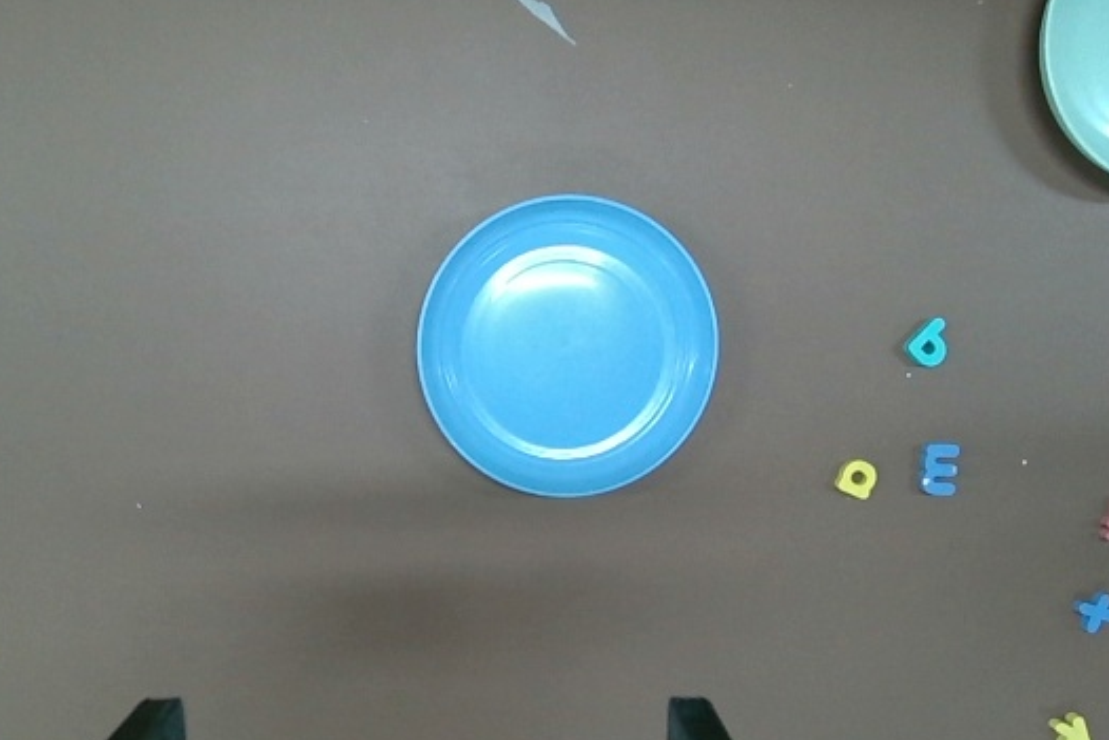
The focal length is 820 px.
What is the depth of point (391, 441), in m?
0.56
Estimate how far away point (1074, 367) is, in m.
0.57
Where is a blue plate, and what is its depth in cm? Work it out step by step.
Pixel: (570, 344)
Opposite edges: (416, 345), (720, 345)
Apparent size = 720 - 416 = 304 px
Real size: about 20.0 cm
Depth = focal length * real size / apparent size = 820 * 20.0 / 304 = 53.9 cm
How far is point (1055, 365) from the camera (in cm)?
57.3
